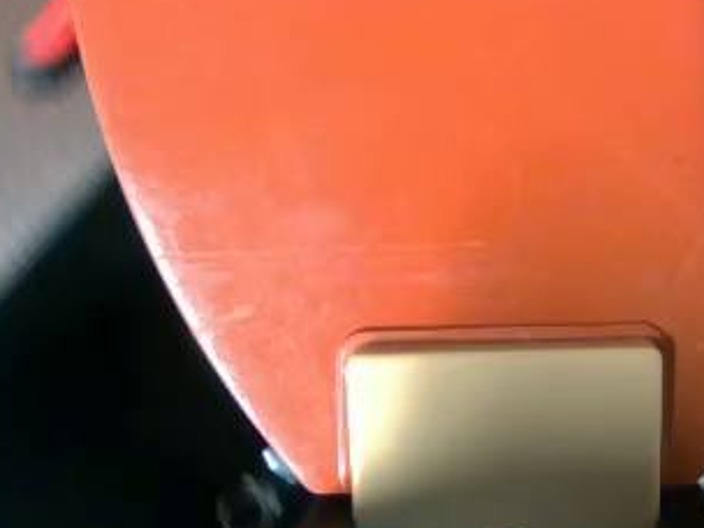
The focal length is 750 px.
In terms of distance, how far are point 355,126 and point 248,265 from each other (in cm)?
1.9

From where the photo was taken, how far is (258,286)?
84 millimetres

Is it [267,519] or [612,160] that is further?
[267,519]

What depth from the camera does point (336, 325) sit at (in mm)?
83

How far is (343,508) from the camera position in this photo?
86 mm

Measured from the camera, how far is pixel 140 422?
23.6cm

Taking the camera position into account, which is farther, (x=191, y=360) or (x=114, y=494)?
(x=191, y=360)

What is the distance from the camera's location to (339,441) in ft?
0.276

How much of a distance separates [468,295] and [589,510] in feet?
0.086

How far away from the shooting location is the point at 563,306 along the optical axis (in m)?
0.079

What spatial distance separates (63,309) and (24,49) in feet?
0.319

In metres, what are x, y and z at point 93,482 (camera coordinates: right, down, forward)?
(-0.067, 0.057, 0.206)

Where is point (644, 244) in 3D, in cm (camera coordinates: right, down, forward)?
(3.1, -0.2, 7.6)

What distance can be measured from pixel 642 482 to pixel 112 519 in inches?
6.30

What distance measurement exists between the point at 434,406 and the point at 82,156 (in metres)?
0.196

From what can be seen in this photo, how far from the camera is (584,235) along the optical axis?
7.7cm

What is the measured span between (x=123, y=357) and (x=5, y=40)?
106 mm

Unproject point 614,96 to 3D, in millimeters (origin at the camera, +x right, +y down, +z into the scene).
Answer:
(27, -17, 73)

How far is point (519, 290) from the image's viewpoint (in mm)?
79

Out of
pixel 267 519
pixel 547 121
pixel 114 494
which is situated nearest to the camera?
pixel 547 121

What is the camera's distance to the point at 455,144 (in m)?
0.077

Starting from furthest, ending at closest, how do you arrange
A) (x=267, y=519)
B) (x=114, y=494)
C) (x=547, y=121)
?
(x=267, y=519) > (x=114, y=494) > (x=547, y=121)

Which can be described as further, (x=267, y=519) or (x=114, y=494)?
(x=267, y=519)
